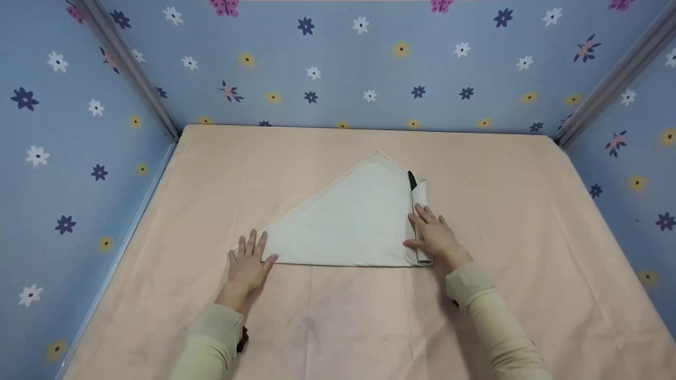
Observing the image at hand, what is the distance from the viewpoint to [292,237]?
2.133 ft

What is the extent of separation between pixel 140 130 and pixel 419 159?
76.5 centimetres

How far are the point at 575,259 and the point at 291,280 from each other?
2.092 ft

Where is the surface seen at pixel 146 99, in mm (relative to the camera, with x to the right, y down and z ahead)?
(-536, -253, 749)

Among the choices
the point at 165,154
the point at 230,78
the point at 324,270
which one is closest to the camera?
the point at 324,270

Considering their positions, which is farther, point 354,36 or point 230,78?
point 230,78

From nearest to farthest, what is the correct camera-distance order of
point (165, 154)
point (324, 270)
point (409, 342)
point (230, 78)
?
point (409, 342) < point (324, 270) < point (230, 78) < point (165, 154)

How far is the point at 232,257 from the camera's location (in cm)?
60.8

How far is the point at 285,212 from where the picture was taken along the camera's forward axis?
688 millimetres

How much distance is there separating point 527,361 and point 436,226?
0.28 m

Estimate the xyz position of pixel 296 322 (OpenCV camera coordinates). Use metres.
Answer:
(-0.097, 0.253, 0.547)

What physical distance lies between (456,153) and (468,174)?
0.242 ft

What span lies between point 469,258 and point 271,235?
42.9 centimetres

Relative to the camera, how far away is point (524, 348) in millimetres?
391

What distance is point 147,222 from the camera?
665 millimetres

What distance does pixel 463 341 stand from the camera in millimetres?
533

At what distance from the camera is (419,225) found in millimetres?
633

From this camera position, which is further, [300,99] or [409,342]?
[300,99]

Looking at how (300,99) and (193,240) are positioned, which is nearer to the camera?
(193,240)

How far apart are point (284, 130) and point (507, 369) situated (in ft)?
2.48

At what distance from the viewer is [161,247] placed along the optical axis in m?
0.63

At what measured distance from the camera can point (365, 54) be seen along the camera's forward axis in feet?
2.24

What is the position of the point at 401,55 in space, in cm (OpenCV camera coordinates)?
(13.7, -34.0, 68.2)
